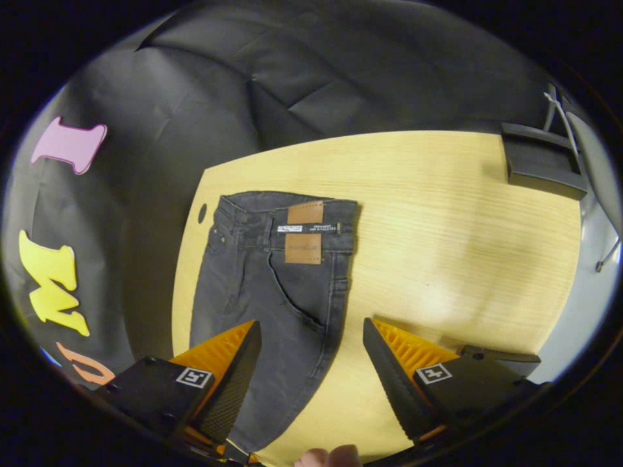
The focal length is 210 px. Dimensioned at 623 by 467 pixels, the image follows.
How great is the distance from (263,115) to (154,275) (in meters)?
0.666

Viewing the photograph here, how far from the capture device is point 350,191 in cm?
21.1

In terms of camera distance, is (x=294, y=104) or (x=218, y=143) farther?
(x=294, y=104)

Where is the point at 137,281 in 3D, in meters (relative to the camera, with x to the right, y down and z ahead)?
(-0.505, 0.155, 0.431)

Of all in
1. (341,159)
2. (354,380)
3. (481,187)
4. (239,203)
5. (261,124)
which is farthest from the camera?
(261,124)

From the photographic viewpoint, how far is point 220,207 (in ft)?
1.236

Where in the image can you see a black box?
[542,165]

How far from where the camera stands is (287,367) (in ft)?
0.654

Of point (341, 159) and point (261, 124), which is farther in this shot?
point (261, 124)

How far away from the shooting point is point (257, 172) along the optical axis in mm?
332

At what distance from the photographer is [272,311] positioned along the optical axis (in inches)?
9.08

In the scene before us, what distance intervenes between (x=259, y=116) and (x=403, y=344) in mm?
716

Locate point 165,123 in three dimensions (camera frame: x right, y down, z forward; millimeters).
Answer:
(-410, -358, 397)

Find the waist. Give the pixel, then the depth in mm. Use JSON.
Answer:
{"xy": [289, 216], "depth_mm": 229}

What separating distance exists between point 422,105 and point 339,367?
82.4cm

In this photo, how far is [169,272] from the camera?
523 millimetres

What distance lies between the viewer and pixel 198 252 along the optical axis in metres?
0.429

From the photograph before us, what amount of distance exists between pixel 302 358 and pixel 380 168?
9.58 inches

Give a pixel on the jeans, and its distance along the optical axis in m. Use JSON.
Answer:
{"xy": [263, 305], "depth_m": 0.242}

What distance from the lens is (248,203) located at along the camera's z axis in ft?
0.998
